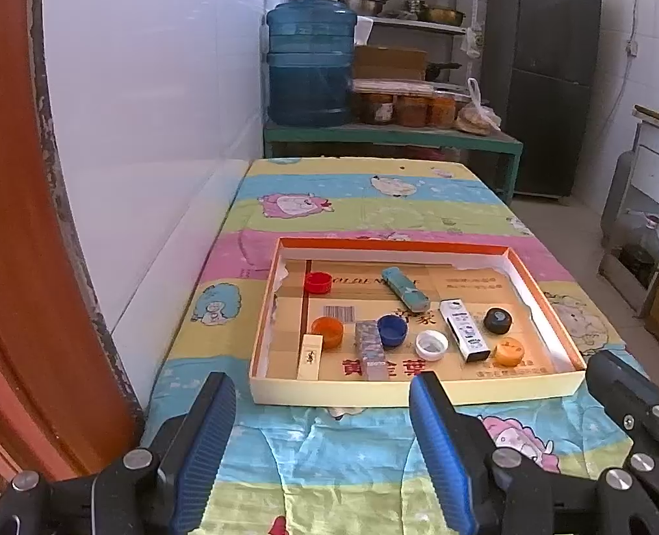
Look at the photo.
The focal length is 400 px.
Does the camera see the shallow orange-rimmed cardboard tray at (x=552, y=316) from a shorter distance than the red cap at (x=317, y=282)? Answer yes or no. Yes.
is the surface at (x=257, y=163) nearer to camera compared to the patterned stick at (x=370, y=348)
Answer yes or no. No.
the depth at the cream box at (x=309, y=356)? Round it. 13 in.
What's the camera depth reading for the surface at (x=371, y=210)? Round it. 25 in.
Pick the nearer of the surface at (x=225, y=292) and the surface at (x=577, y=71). The surface at (x=225, y=292).
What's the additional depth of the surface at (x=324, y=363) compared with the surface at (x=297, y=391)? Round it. 2 in.
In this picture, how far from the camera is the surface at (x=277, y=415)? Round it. 12 in.
